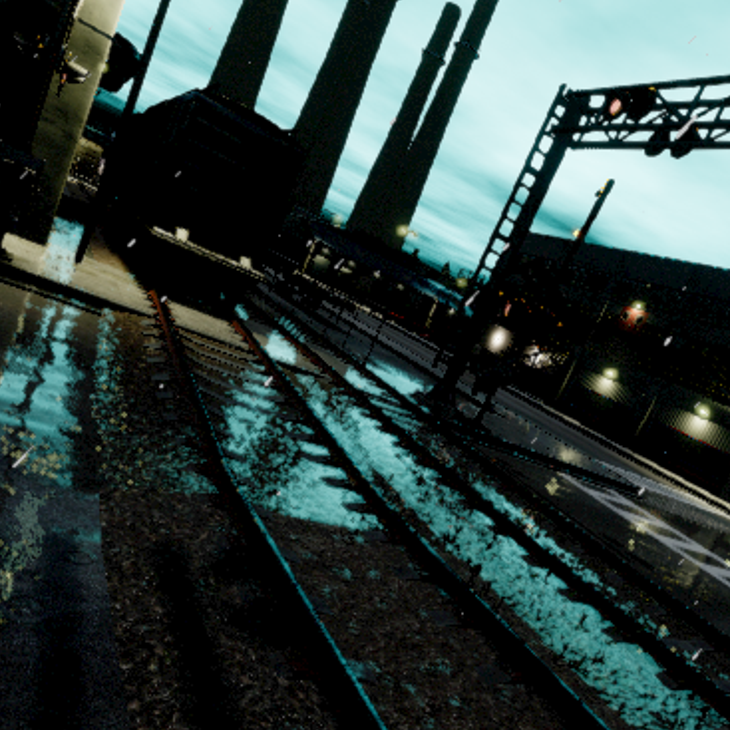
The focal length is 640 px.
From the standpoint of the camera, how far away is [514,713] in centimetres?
458

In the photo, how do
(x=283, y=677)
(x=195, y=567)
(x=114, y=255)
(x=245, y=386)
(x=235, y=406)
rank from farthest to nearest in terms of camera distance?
(x=114, y=255)
(x=245, y=386)
(x=235, y=406)
(x=195, y=567)
(x=283, y=677)

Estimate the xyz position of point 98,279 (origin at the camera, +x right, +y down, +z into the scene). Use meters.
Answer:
(-5.92, -1.78, 15.22)

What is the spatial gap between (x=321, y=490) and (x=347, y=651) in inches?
136

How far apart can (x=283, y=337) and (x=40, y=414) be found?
1252 centimetres

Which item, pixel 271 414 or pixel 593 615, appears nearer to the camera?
pixel 593 615

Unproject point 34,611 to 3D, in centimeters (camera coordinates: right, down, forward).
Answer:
(-202, 154, 394)

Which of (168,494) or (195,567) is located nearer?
(195,567)

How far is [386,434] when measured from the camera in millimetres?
12463

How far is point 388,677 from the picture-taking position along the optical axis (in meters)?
4.43

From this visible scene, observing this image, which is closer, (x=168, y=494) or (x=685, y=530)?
(x=168, y=494)

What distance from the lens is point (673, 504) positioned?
23.7 metres

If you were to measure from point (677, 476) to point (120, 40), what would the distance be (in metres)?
34.4

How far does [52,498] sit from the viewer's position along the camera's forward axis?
539 centimetres

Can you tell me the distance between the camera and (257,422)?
9.70 meters

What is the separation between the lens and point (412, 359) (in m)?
33.4

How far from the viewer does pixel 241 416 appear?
9.64 metres

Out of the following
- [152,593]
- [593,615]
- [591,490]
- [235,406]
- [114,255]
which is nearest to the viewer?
[152,593]

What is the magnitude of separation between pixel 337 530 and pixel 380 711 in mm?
2949

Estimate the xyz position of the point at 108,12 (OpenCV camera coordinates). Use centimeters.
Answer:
(-561, -766, 1580)

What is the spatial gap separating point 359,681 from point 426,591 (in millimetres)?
2078

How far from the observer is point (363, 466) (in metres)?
9.96

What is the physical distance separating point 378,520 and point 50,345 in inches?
216
